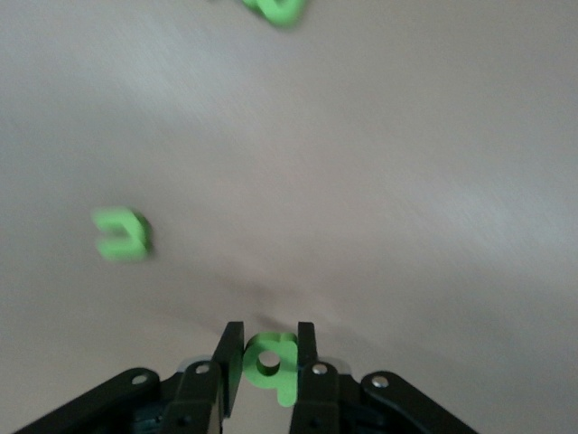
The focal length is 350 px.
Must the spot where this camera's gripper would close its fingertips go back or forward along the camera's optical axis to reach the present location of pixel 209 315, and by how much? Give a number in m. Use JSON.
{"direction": "forward", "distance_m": 0.023}

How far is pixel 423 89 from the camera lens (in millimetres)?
171

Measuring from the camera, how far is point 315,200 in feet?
0.587

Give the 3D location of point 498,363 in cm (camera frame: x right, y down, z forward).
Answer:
(10.9, 7.5, 18.3)

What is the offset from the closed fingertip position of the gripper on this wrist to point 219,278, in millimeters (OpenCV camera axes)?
(-28, -32, 21)

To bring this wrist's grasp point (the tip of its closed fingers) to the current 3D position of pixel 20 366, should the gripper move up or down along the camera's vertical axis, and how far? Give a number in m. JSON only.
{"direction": "down", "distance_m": 0.020}

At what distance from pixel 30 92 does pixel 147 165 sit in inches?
2.84

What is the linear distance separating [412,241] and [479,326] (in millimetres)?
58

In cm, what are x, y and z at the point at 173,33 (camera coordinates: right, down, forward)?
(-5.9, -9.4, 17.4)

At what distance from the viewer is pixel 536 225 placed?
175 millimetres

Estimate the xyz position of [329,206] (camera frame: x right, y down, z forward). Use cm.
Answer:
(1.9, -0.7, 17.9)

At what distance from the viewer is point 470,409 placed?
187 mm

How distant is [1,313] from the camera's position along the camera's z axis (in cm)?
19.3

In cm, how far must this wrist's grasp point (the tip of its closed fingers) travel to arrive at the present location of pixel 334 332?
4.0

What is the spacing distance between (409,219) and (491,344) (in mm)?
80

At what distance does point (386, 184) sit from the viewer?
0.177 m

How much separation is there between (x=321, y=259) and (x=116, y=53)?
0.484ft

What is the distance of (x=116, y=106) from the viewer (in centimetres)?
17.9

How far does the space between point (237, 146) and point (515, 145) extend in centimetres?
13.9

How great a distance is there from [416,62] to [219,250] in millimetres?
136

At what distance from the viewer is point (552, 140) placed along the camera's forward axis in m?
0.171

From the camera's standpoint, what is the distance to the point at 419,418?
0.093 meters
